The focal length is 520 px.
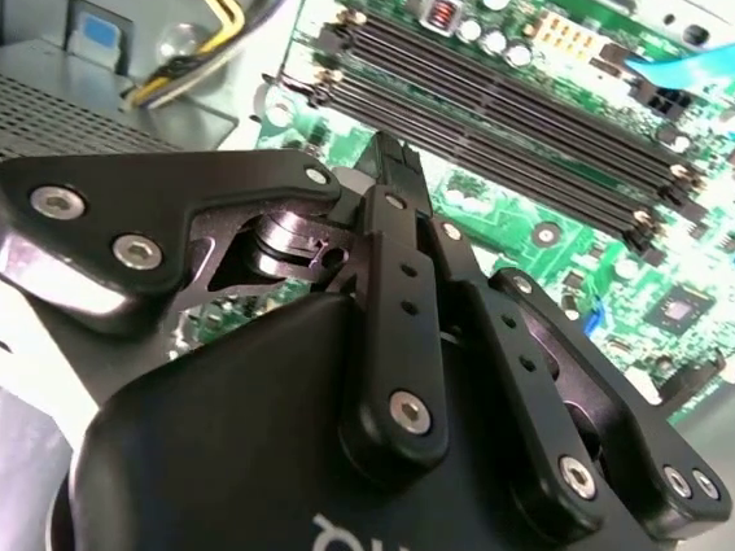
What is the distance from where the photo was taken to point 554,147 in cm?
19.1

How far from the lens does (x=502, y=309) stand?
0.350ft

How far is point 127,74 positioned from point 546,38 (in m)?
0.159

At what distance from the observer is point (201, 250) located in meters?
0.100

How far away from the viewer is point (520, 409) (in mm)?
82

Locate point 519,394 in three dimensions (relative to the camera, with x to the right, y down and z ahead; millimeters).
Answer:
(25, 19, 85)

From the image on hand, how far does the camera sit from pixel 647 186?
0.643 ft

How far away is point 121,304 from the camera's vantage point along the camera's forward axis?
69 millimetres

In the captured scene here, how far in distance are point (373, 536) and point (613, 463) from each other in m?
0.064

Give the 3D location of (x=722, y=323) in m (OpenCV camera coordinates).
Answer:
(0.159, 0.021, 0.235)

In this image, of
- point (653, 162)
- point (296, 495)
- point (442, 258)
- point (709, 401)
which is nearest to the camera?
point (296, 495)

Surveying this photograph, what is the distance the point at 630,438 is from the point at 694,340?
0.560 feet

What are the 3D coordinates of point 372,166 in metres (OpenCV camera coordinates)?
(0.001, -0.033, 0.158)

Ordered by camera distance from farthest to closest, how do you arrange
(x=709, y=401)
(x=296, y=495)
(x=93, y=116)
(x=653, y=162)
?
1. (x=709, y=401)
2. (x=653, y=162)
3. (x=93, y=116)
4. (x=296, y=495)

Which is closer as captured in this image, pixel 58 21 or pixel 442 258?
pixel 442 258

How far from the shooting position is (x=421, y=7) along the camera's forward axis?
0.565ft

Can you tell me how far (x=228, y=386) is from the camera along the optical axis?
0.068 m

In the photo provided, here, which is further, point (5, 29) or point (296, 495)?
point (5, 29)

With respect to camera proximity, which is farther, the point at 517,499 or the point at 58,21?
the point at 58,21

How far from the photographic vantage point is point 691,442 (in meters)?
0.278

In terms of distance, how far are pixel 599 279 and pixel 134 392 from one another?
21.0cm

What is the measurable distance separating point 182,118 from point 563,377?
0.162m

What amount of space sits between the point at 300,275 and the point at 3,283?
0.205ft
